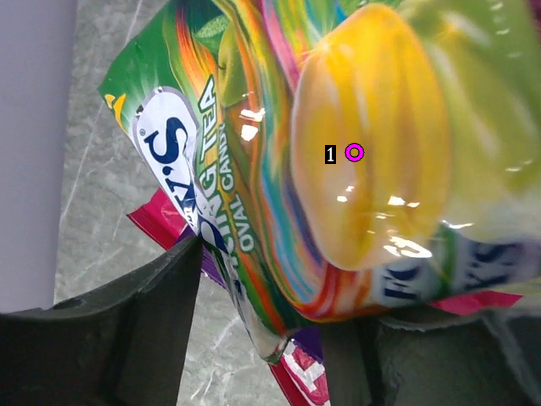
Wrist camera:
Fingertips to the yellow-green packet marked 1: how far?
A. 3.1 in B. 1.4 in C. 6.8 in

A. 3.1 in

